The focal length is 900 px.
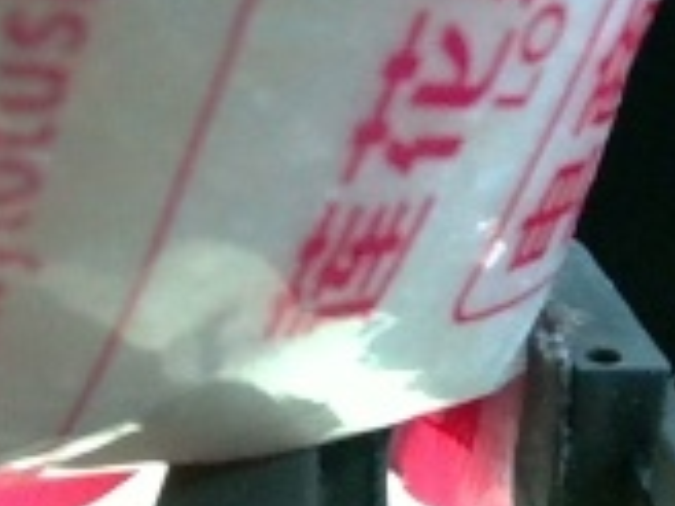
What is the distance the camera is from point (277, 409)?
0.230 feet

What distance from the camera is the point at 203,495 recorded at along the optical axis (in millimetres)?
68

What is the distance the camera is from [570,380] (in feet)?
0.255

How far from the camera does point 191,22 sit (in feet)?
0.160

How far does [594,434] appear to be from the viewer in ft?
0.258

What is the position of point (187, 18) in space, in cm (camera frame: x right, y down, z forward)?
(-0.8, -1.3, 4.9)

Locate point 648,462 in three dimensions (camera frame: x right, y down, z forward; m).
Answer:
(0.027, 0.018, 0.078)

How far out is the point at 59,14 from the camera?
0.046 metres

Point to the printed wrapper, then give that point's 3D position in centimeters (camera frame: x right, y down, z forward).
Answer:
(2, 51), at (-1.7, -1.0, 4.6)

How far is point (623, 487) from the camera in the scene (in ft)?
0.261

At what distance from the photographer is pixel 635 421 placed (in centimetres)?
7.8
